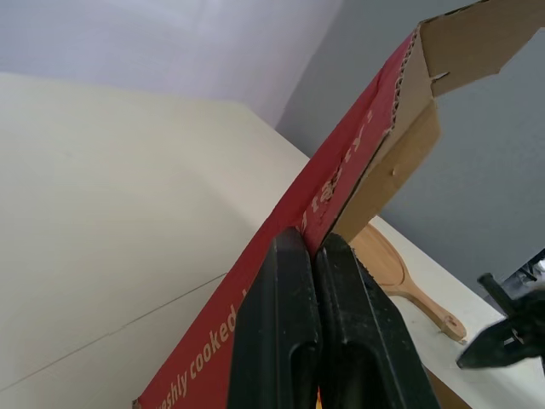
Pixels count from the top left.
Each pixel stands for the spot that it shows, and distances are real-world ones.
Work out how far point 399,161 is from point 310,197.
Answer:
Roughly 28 millimeters in a straight line.
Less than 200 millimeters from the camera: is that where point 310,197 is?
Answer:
yes
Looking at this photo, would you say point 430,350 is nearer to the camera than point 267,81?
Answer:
yes
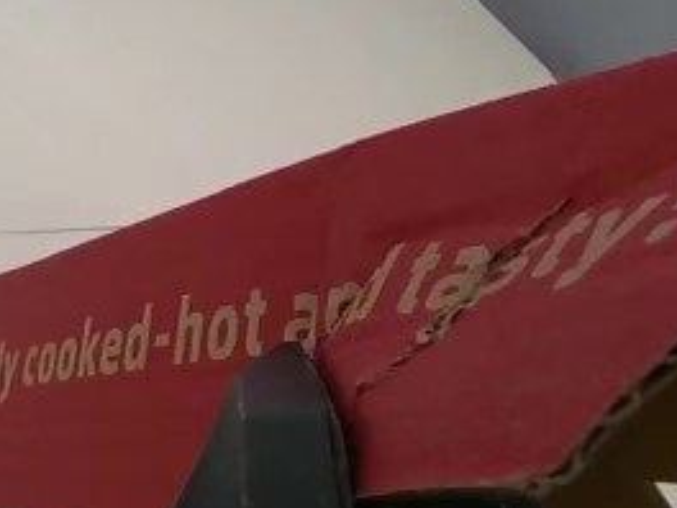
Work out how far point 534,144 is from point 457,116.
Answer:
Roughly 10 millimeters in a straight line.
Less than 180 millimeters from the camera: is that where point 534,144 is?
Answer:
yes
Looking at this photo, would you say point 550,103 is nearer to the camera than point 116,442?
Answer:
yes
